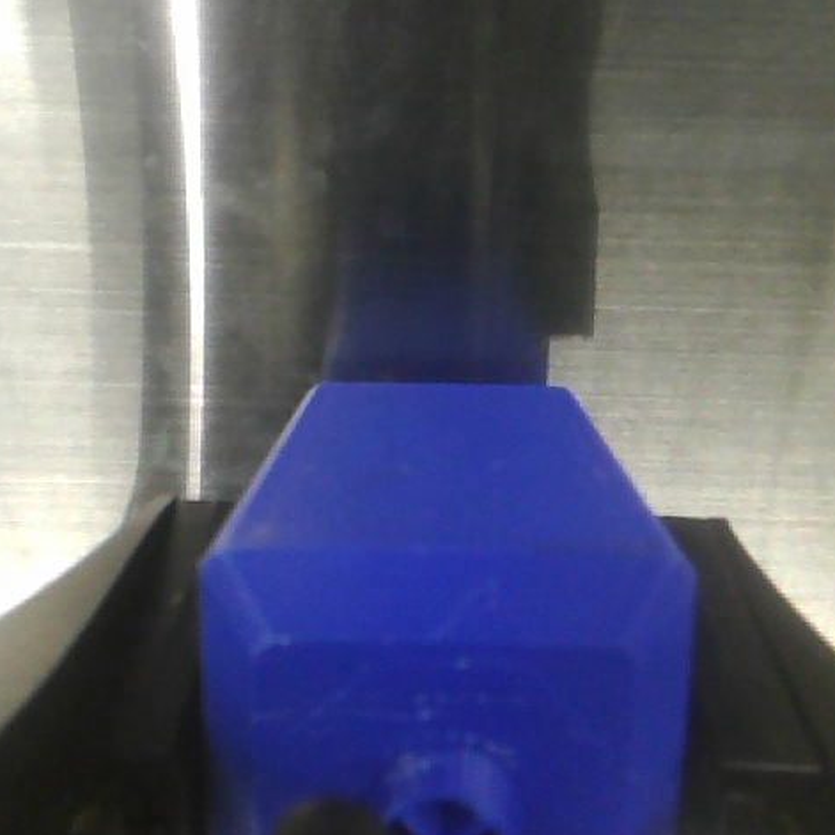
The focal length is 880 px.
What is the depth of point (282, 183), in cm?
15.2
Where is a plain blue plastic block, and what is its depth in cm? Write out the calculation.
Location: (445, 594)
Edges: (202, 613), (690, 613)
Apparent span = 690 − 202 = 488 px
Real span ≈ 4.2 cm
Depth = focal length × real span / apparent span = 880 × 4.2 / 488 = 7.6 cm
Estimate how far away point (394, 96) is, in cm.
14.9
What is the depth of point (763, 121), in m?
0.149
